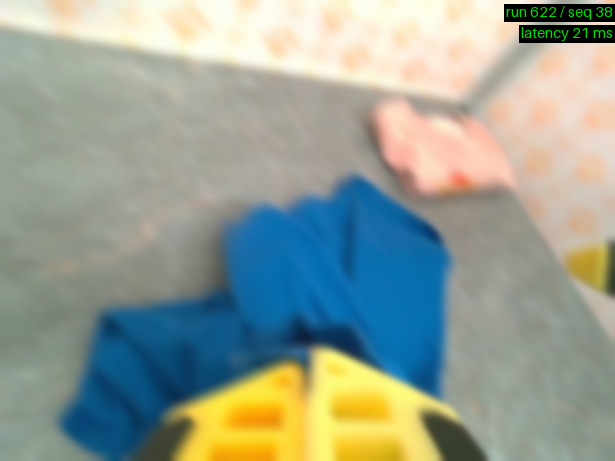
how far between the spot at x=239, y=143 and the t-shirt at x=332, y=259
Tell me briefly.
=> ~21 cm
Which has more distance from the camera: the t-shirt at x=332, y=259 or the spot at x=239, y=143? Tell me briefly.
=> The spot at x=239, y=143 is the more distant one.
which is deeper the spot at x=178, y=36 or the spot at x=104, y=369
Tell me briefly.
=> The spot at x=178, y=36, by depth.
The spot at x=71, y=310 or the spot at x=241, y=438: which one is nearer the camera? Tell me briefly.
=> The spot at x=241, y=438, it seems.
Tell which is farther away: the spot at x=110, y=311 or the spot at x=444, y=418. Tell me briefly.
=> The spot at x=110, y=311 is the farther one.
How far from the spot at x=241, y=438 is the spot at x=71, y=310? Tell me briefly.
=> Just about 30 cm.
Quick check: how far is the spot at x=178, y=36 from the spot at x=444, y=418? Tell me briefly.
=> Just about 58 cm.
